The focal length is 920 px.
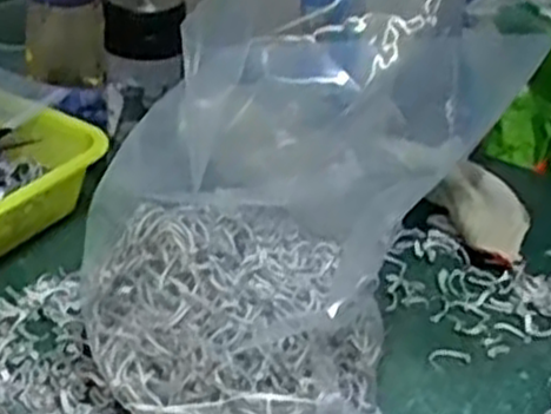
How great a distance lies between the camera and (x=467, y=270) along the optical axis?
30.72 inches

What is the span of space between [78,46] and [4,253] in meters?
0.33

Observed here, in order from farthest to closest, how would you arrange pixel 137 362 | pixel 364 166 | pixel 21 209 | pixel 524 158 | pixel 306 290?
pixel 524 158 → pixel 364 166 → pixel 21 209 → pixel 306 290 → pixel 137 362

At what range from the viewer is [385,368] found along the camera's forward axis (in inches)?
26.00

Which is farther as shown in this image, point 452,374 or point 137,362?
point 452,374

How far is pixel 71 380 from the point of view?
2.052 feet

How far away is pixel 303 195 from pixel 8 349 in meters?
0.32

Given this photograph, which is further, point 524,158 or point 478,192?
point 524,158

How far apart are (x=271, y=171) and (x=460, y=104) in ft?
2.45

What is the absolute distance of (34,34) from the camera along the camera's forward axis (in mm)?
932

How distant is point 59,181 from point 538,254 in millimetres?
420

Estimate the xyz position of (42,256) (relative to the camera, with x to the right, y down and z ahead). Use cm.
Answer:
(-18.9, 4.0, 75.1)

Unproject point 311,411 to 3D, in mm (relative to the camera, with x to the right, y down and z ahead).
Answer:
(23, 130, 592)

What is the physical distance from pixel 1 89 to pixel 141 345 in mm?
381

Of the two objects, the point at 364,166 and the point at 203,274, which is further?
the point at 364,166

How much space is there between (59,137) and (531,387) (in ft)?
1.45

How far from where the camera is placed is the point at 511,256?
0.79 meters

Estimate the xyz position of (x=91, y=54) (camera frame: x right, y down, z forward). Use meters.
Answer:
(-0.196, -0.162, 0.980)

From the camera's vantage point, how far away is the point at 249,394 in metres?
0.58

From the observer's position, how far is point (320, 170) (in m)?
0.87

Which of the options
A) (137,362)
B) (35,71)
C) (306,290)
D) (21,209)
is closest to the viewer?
(137,362)

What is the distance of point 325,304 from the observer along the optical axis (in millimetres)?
614

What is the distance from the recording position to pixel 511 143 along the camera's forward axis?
6.362 feet
